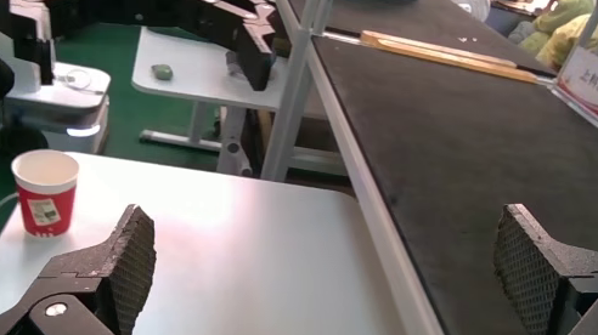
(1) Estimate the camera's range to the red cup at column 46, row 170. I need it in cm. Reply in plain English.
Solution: The red cup at column 46, row 170 is at a depth of 65.6 cm.
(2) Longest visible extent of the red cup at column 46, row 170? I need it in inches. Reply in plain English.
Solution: End to end, the red cup at column 46, row 170 spans about 4.5 in.
